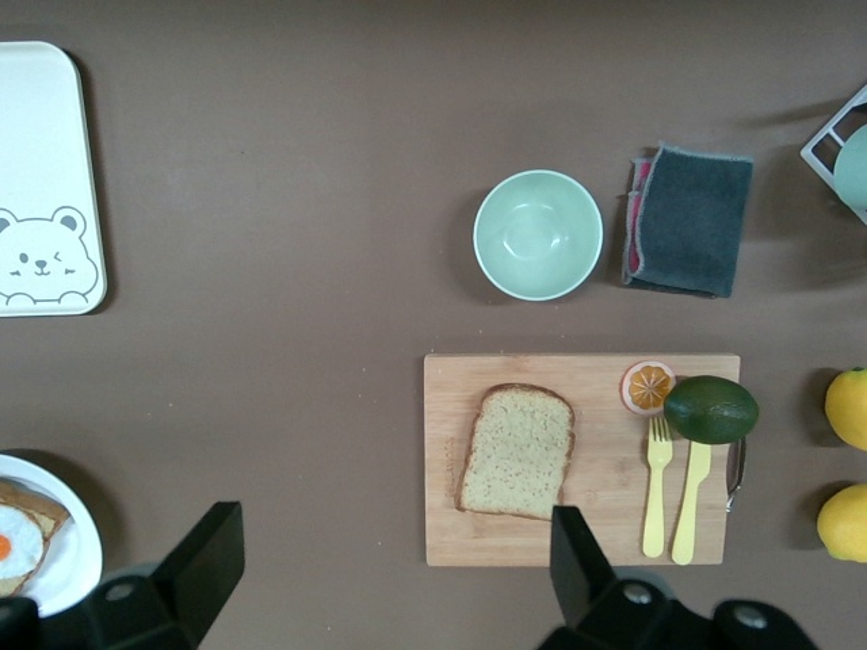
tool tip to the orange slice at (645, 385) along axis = 0.373 m
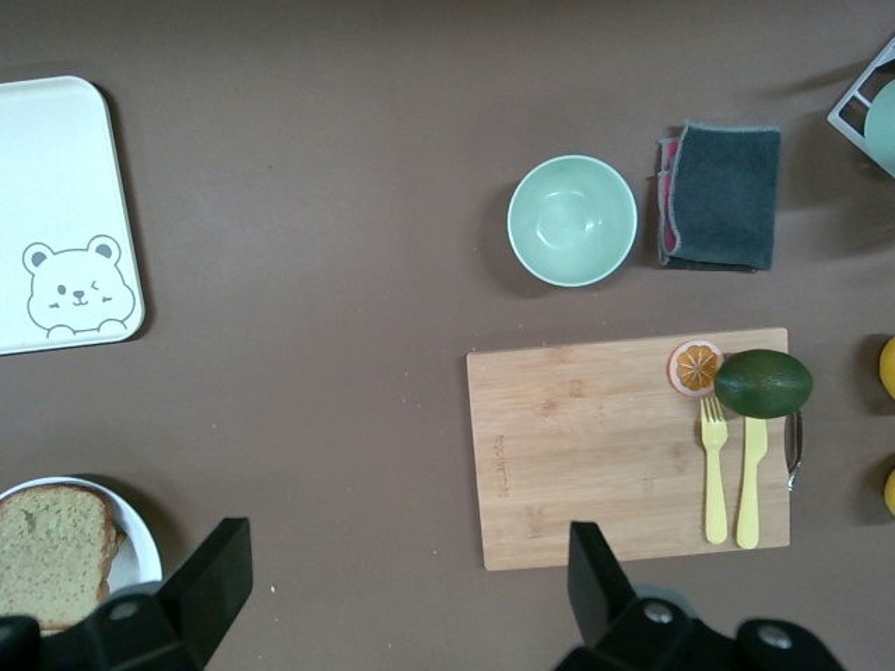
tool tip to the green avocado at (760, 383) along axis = 0.331 m
